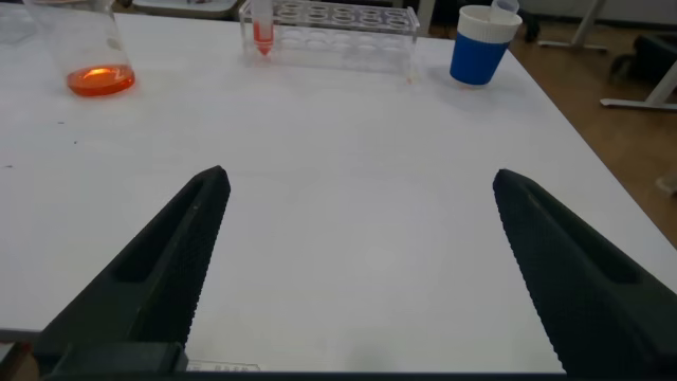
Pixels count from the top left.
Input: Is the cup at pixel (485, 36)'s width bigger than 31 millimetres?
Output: yes
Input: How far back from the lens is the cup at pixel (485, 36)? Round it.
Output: 43 centimetres
